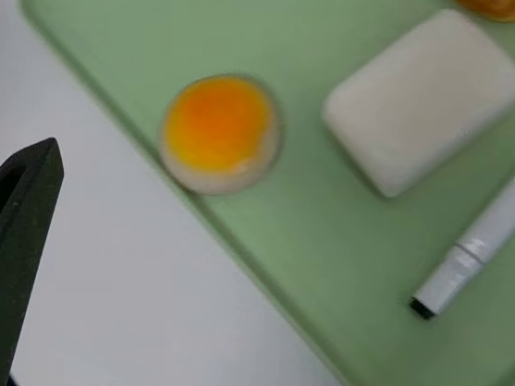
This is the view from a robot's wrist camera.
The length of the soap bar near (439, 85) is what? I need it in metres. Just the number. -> 0.087
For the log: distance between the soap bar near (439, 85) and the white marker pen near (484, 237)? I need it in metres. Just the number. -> 0.075
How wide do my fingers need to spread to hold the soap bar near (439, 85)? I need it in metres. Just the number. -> 0.060
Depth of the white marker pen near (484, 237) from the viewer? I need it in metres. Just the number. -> 0.276
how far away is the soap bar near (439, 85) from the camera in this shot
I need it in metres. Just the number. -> 0.288
